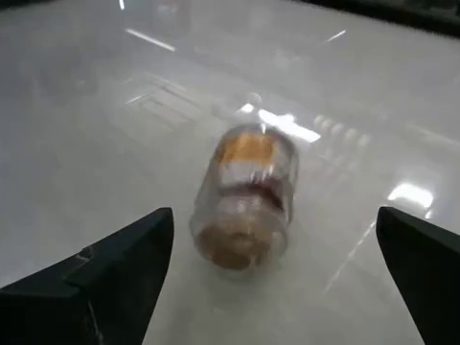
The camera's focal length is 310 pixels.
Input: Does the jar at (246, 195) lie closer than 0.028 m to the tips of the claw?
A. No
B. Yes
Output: B. Yes
